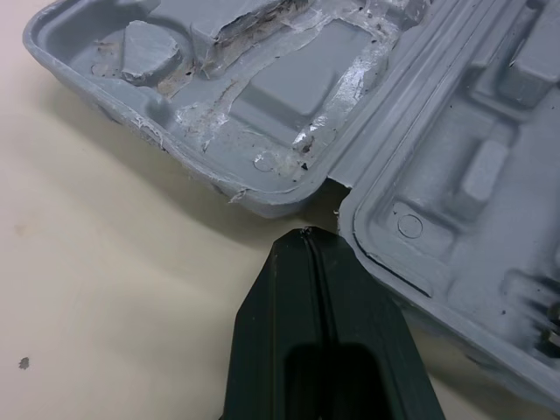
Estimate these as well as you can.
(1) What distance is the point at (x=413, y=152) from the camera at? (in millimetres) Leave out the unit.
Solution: 104
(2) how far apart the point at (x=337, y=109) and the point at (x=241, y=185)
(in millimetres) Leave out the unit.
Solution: 46
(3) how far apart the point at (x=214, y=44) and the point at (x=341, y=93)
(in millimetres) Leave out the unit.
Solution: 45
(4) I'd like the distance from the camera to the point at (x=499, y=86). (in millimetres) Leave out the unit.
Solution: 122
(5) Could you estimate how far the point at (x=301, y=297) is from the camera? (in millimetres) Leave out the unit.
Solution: 66
